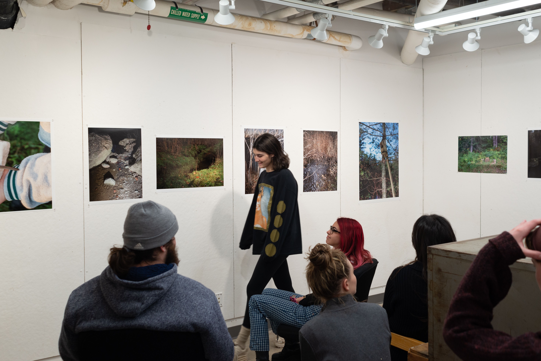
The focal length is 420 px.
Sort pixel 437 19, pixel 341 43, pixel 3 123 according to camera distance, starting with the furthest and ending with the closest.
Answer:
pixel 341 43, pixel 437 19, pixel 3 123

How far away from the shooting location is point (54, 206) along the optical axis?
3.23 meters

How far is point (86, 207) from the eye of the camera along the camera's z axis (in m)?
3.36

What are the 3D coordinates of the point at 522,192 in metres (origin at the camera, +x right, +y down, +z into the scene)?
(2.75, 0.13, 4.56)

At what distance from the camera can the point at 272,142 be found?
136 inches

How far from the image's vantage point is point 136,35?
11.5ft

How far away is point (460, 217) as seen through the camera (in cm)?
512

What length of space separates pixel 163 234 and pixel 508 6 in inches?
124

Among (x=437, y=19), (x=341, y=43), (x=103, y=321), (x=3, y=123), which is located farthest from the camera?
(x=341, y=43)

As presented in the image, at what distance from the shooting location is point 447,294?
1.45 meters

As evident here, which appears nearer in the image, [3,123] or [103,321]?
[103,321]

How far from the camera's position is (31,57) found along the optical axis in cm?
311

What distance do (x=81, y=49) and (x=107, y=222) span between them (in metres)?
1.39

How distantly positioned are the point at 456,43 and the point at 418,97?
754mm

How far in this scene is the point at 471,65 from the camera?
4.93 meters

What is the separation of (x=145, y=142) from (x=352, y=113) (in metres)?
2.41

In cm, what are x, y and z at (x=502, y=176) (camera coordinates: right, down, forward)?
(261, -4, 471)

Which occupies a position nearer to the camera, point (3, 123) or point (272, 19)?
point (3, 123)

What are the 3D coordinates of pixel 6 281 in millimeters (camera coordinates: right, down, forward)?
(-1935, 743, 3062)

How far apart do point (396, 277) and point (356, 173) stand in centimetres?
253

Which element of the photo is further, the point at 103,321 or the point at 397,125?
the point at 397,125

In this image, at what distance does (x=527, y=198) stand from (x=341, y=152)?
80.6 inches

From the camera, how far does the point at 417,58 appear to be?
5.32m
